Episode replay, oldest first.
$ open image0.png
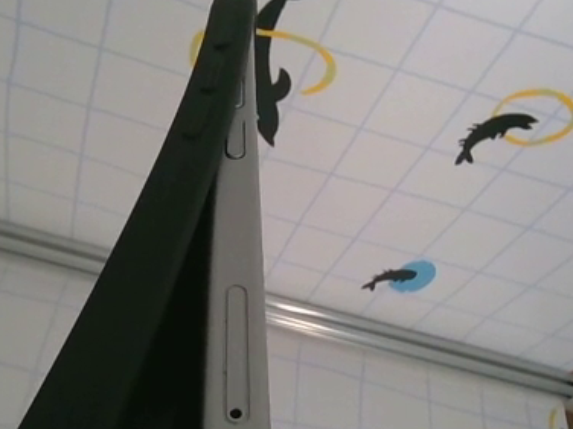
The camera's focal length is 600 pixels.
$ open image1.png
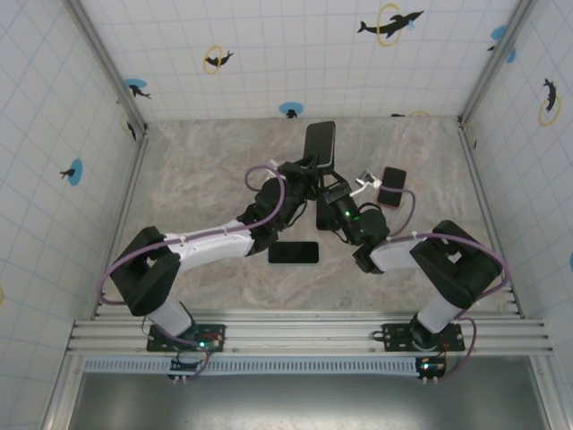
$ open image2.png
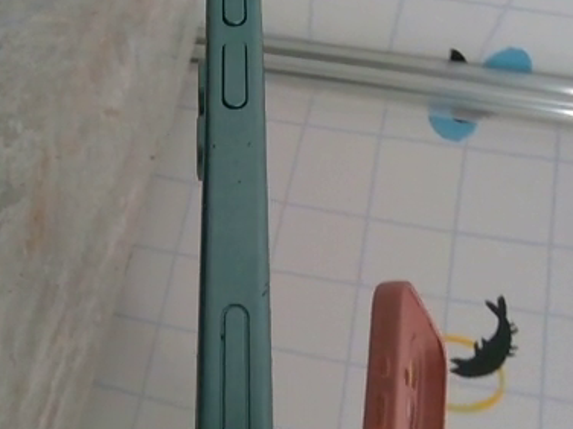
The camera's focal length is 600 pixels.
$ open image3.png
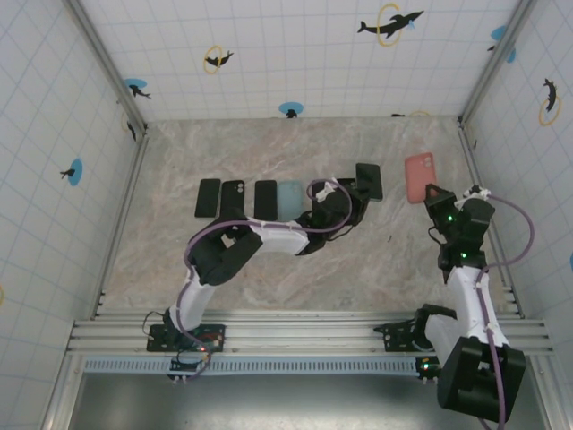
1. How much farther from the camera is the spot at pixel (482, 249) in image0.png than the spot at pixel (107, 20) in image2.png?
36.2 centimeters
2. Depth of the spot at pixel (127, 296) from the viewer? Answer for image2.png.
around 54.3 centimeters
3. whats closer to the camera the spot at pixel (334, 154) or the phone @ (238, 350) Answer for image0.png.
the phone @ (238, 350)
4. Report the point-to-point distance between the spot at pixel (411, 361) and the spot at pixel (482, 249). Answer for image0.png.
around 21.5 centimeters
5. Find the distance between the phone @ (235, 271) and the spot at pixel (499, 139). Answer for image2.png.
around 59.9 centimeters
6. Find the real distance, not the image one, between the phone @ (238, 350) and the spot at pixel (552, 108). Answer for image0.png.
around 56.1 centimeters
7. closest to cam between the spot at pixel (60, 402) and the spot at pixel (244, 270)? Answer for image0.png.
the spot at pixel (60, 402)
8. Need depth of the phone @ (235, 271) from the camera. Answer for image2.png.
around 7.7 centimeters
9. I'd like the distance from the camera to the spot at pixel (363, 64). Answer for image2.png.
around 62.7 centimeters
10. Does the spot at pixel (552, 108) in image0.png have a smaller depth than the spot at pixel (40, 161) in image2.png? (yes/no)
no
